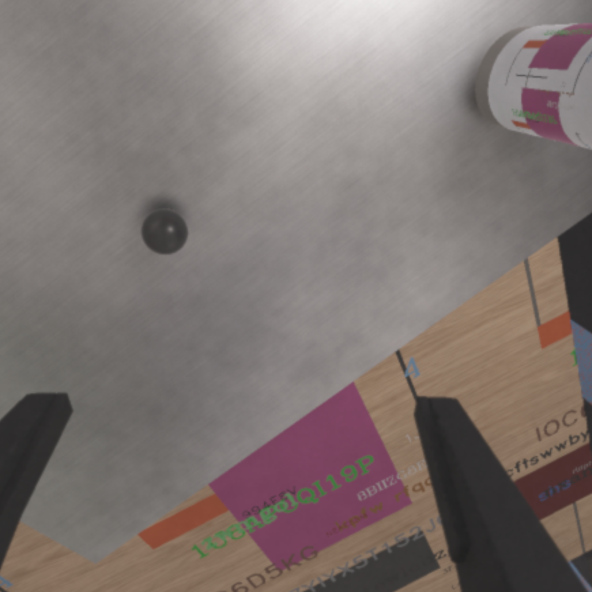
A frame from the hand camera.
More than 79 centimetres between the camera and the point at 94,392?
No

How far does the camera sit from the point at 63,437?
37.5 centimetres

How far does the bottle at pixel 585,86 lie from the point of view of this shot?
24.7 centimetres

Would you say the ball at pixel 163,232 sits under 20 centimetres away from the camera?
No

